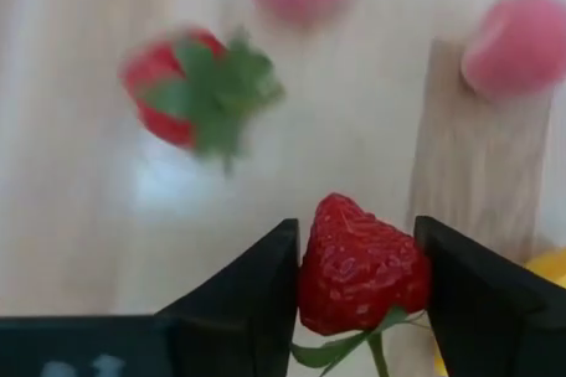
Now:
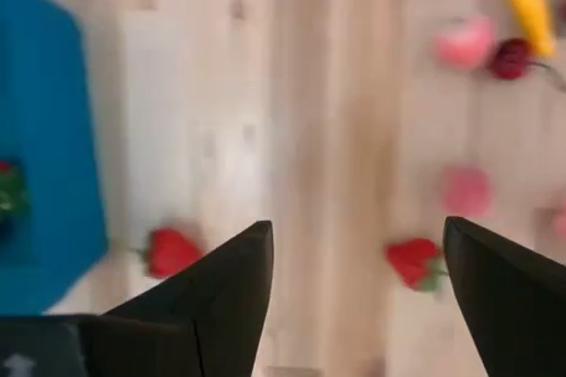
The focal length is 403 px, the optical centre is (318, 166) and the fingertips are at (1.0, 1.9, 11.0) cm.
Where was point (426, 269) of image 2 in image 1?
[185, 70]
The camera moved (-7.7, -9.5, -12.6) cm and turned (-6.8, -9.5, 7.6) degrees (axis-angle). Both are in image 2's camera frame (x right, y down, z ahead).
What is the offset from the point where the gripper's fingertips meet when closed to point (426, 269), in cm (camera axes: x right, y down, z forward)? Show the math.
In image 1: (185, 70)
Lens distortion: small
With the camera's turn undone = (185, 70) rotated by (6.8, 9.5, -7.6) degrees = (238, 37)
Shift in y = 37 - 269 = -232 px
Pixels from centre = 37 - 166 = -129 px
Depth = (focal length * move down - pixels from centre * move ahead) / shift = (403 * (-9.5) - (-129) * (-12.6)) / (-232) = (-3828.5 - 1625.4) / (-232) = -5453.9 / (-232) = 23.5 cm
Right of the camera = (x - centre x) * depth / focal length = (426 - 318) * 23.5 / 403 = 6.3 cm
Down from the camera = (y - centre y) * depth / focal length = (269 - 166) * 23.5 / 403 = 6.0 cm
From the fingertips = (right, down, depth) - fingertips = (6.3, 6.0, 23.5) - (1.0, 1.9, 11.0) = (5.3, 4.1, 12.5) cm
Is that point where the fingertips would close? no
